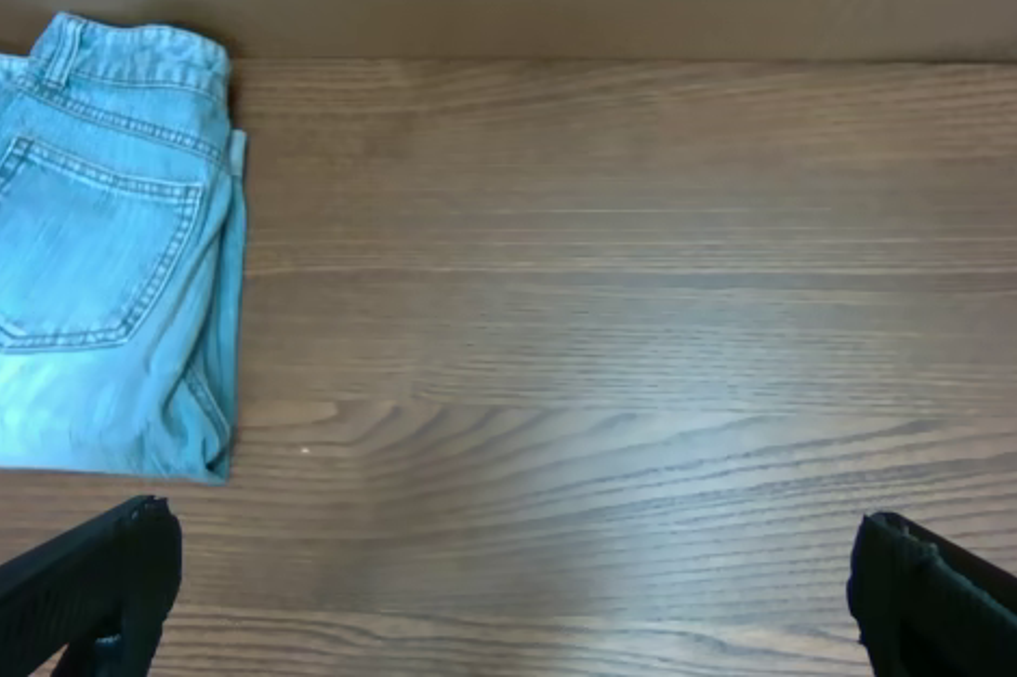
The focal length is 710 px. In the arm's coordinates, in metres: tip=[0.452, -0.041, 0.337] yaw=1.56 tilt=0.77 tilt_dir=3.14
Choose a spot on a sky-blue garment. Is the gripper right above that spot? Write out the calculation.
Sky-blue garment: pixel (40, 360)
Spot straight below the gripper: (525, 524)
Gap right in the picture ~ -0.277 m
Gap up in the picture ~ 0.087 m
Picture right, in the arm's axes = (cos(yaw), sin(yaw)) = (cos(1.56), sin(1.56)) = (0.011, 1.000)
Picture up, in the arm's axes = (-sin(yaw), cos(yaw)) = (-1.000, 0.011)
Move = gap right * picture right + gap up * picture up = -0.277 * (0.011, 1.000) + 0.087 * (-1.000, 0.011) = (-0.090, -0.276) m
New position = tip + move = (0.452, -0.041) + (-0.090, -0.276) = (0.362, -0.317) m
Length of the move = sqrt((-0.090)**2 + (-0.276)**2) = 0.290 m
Lined up (within 0.02 m)? 0.290 >= 0.02, so no
